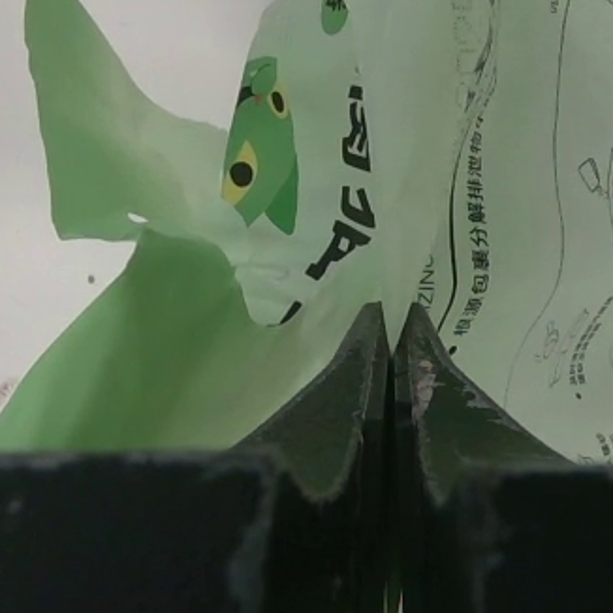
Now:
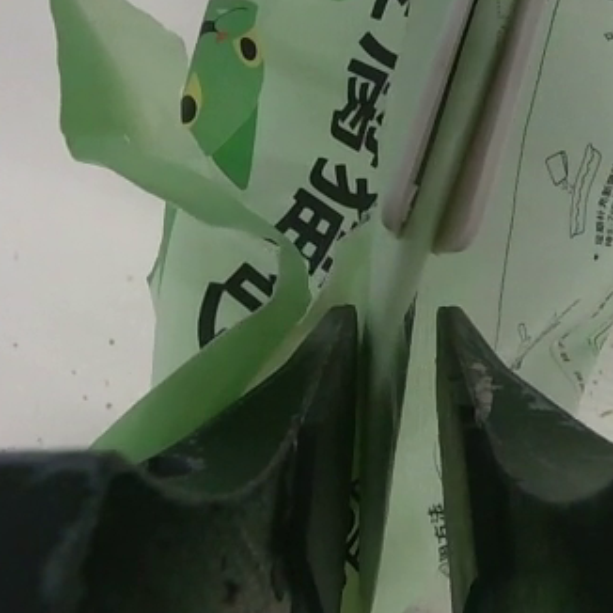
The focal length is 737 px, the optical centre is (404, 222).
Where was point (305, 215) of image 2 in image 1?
moved
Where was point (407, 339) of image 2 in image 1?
moved
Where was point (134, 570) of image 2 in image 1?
on the gripper
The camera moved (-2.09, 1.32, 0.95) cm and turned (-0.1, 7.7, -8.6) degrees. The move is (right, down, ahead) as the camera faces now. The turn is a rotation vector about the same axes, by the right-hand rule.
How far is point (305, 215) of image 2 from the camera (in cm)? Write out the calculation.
Match in image 1: it moved, so can't triangulate
Depth ≈ 18.2 cm
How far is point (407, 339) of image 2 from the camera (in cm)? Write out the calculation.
Match in image 1: it moved, so can't triangulate
Depth ≈ 12.9 cm
